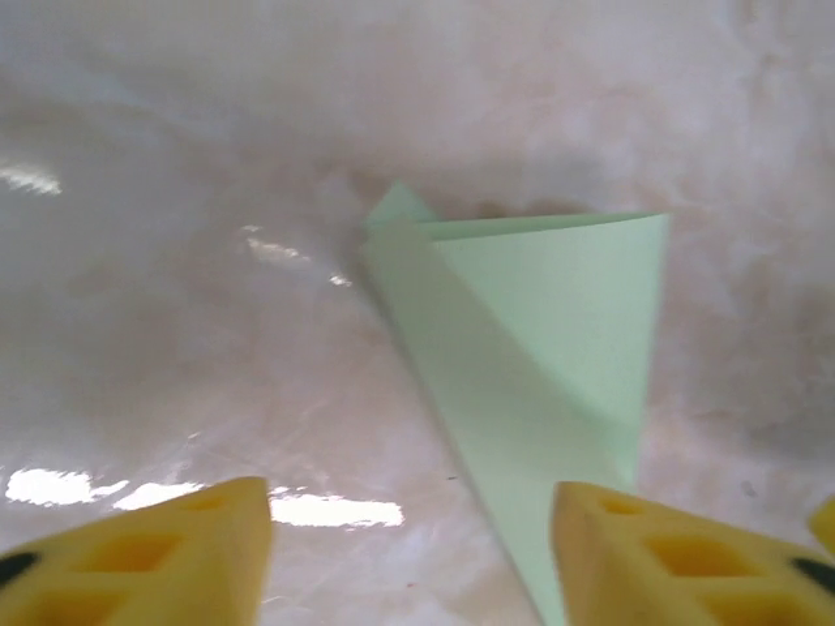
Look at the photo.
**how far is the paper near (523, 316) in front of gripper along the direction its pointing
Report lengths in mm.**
67

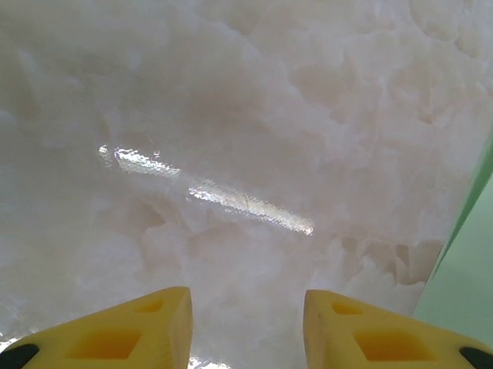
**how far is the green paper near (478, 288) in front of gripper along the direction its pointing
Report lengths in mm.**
108

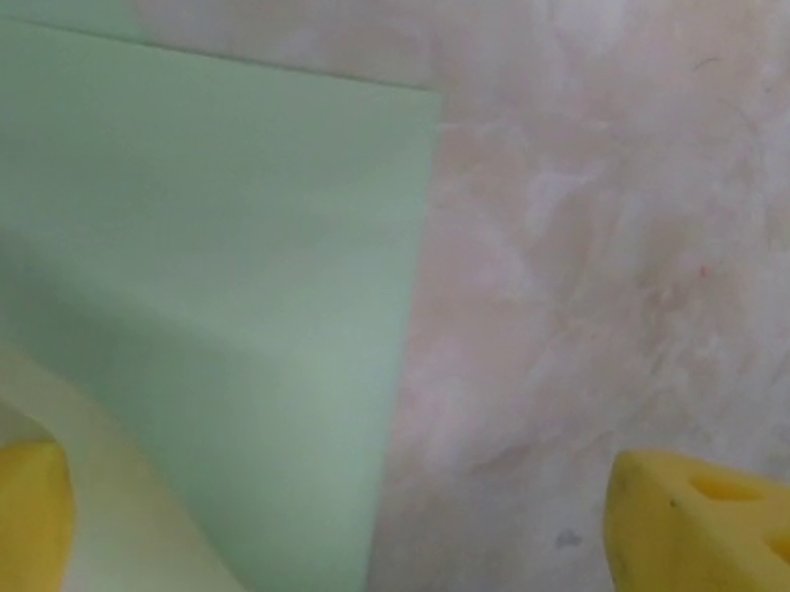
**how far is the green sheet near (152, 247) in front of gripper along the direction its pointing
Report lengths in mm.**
24

